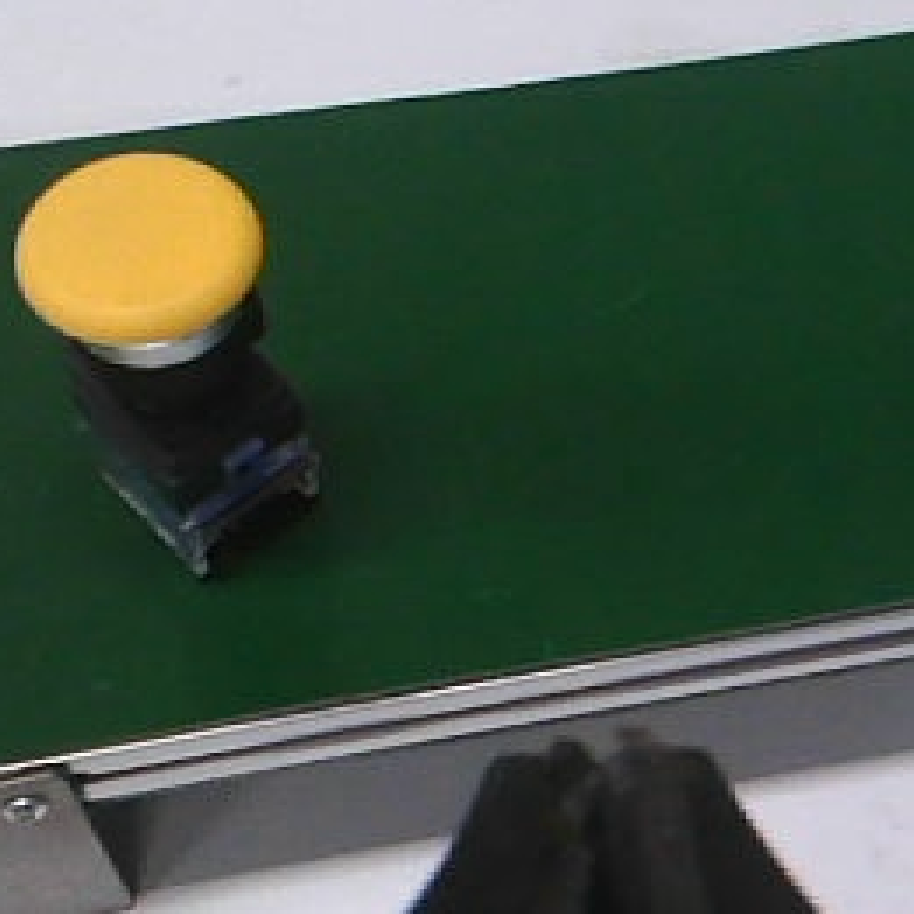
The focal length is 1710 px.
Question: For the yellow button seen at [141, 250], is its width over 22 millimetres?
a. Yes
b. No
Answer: a

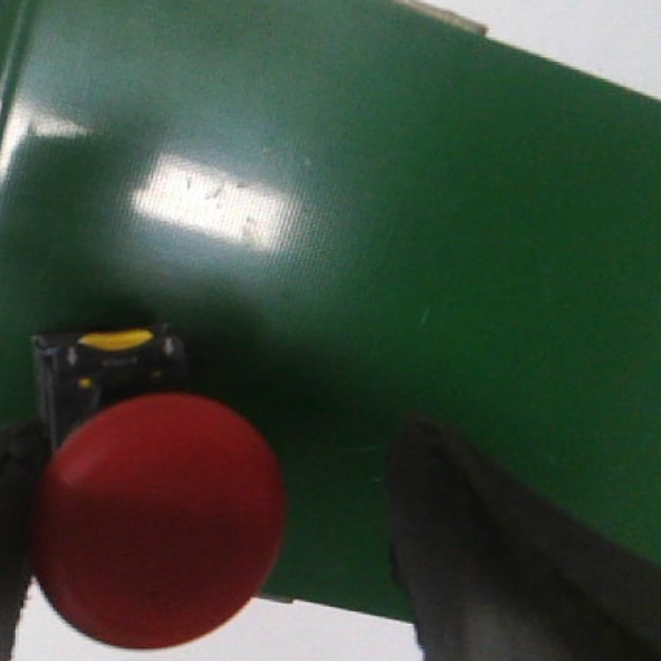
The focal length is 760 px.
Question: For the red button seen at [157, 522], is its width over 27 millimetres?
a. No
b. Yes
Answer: b

